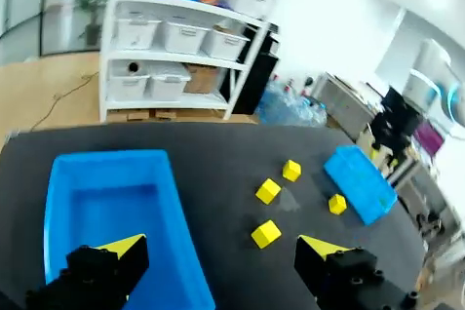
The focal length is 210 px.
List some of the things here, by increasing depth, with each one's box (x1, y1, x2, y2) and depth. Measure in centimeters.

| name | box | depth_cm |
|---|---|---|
| yellow cube | [252, 220, 281, 249] | 30.6 |
| yellow cube | [255, 178, 281, 205] | 37.3 |
| yellow cube | [329, 194, 347, 214] | 41.0 |
| small blue plastic basket | [324, 145, 398, 225] | 44.1 |
| yellow cube | [283, 160, 301, 181] | 44.1 |
| white plastic storage bin | [116, 11, 161, 50] | 104.4 |
| white plastic storage bin | [164, 17, 210, 55] | 118.9 |
| white plastic storage bin | [107, 60, 149, 100] | 125.8 |
| white plastic storage bin | [202, 27, 248, 60] | 134.4 |
| white plastic storage bin | [148, 61, 191, 101] | 138.1 |
| brown cardboard box | [154, 109, 177, 120] | 161.4 |
| brown cardboard box | [184, 64, 218, 94] | 168.4 |
| clear plastic bag | [255, 78, 327, 128] | 189.4 |

